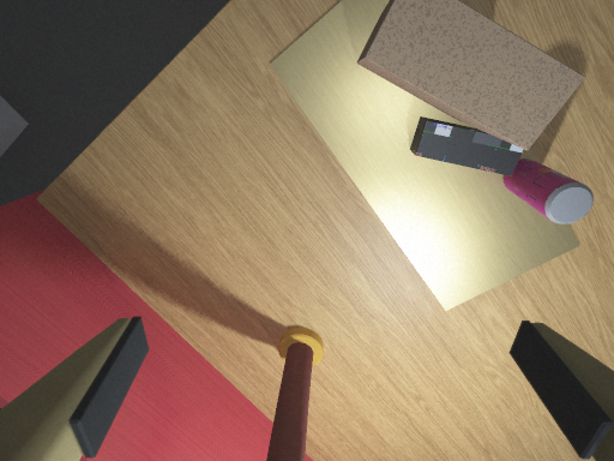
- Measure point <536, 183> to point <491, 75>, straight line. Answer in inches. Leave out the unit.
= 9
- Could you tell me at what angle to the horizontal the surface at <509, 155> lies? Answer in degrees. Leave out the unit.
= 0
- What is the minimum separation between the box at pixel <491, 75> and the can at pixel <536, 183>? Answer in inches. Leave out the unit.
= 4
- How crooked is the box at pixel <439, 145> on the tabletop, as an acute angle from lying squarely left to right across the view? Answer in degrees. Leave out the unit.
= 11
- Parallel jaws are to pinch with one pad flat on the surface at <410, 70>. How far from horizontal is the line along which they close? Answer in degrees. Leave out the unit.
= 90
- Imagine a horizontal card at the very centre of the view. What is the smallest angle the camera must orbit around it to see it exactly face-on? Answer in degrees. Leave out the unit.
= 25
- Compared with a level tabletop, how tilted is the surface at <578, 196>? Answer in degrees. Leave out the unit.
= 0
